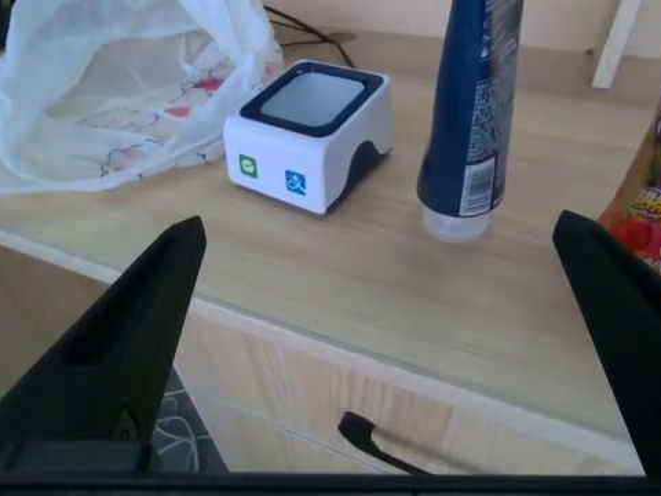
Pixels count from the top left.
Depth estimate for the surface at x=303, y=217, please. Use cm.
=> 36.0 cm
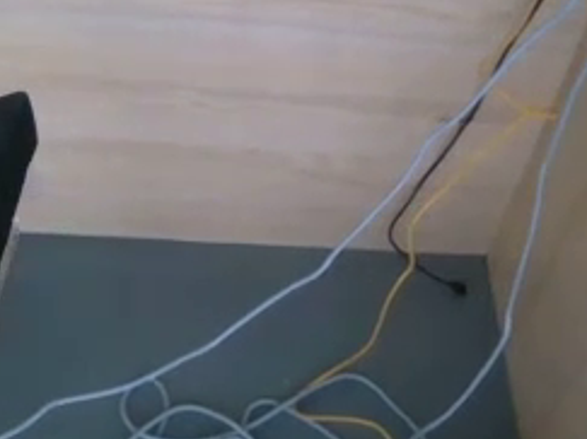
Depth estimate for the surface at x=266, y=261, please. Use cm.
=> 122.9 cm
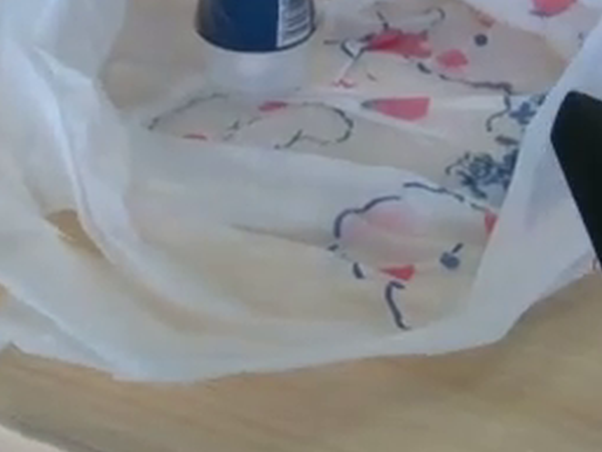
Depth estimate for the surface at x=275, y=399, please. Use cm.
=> 22.5 cm
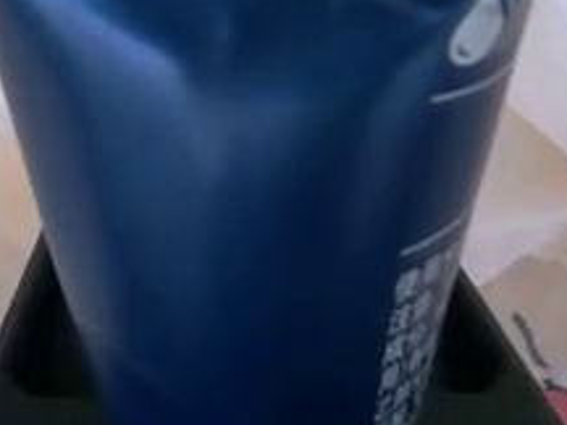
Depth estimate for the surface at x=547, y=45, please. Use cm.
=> 19.3 cm
